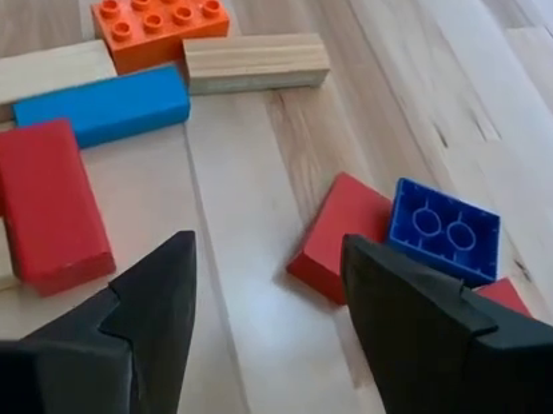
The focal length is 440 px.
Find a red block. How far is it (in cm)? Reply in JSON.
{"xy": [56, 231], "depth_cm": 15.3}
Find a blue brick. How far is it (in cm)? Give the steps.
Location: (119, 107)
Endpoints: (96, 81), (109, 140)
Size in the image = √((109 − 96)² + (140 − 81)²) = 60 px
Real size ≈ 2.8 cm
Distance from the camera = focal length × real size / size in the image = 440 × 2.8 / 60 = 20.5 cm
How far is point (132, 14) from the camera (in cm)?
21.4
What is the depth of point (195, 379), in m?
0.165
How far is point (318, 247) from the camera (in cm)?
17.2
